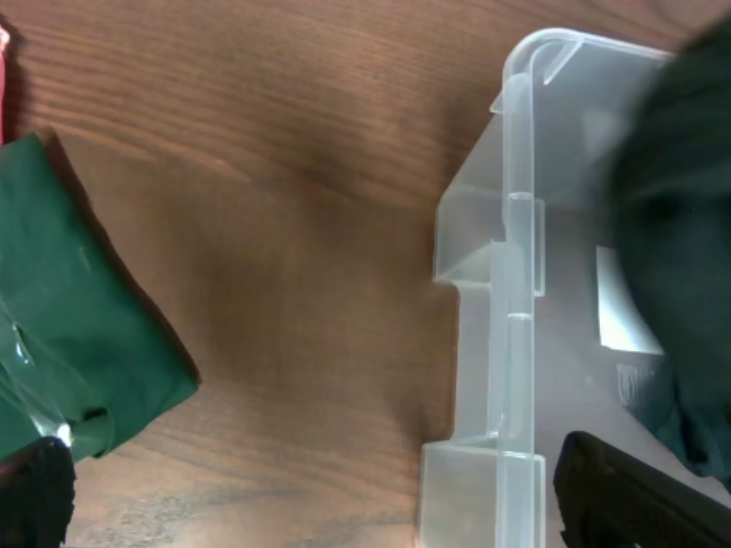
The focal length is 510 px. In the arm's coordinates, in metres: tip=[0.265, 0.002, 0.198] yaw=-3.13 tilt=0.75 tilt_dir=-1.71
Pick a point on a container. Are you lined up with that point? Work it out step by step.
Container: pixel (547, 384)
Going straight down, the gripper lands at: (247, 438)
Offset right in the image ≈ 0.188 m
Offset up in the image ≈ 0.035 m
Image right, in the arm's axes = (cos(yaw), sin(yaw)) = (cos(-3.13), sin(-3.13)) = (-1.000, -0.012)
Image up, in the arm's axes = (-sin(yaw), cos(yaw)) = (0.012, -1.000)
Move = offset right × image right + offset up × image up = 0.188 × (-1.000, -0.012) + 0.035 × (0.012, -1.000) = (-0.188, -0.037) m
New position = tip + move = (0.265, 0.002) + (-0.188, -0.037) = (0.077, -0.035) m
Length of the move = √((-0.188)² + (-0.037)²) = 0.192 m
Lined up (within 0.02 m)? 0.192 ≥ 0.02, so no
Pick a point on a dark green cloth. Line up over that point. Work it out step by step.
Dark green cloth: pixel (672, 185)
Going straight down, the gripper lands at: (247, 438)
Offset right in the image ≈ 0.166 m
Offset up in the image ≈ 0.106 m
Image right, in the arm's axes = (cos(yaw), sin(yaw)) = (cos(-3.13), sin(-3.13)) = (-1.000, -0.012)
Image up, in the arm's axes = (-sin(yaw), cos(yaw)) = (0.012, -1.000)
Move = offset right × image right + offset up × image up = 0.166 × (-1.000, -0.012) + 0.106 × (0.012, -1.000) = (-0.165, -0.108) m
New position = tip + move = (0.265, 0.002) + (-0.165, -0.108) = (0.100, -0.106) m
Length of the move = √((-0.165)² + (-0.108)²) = 0.197 m
Lined up before moving (within 0.02 m)? 0.197 ≥ 0.02, so no
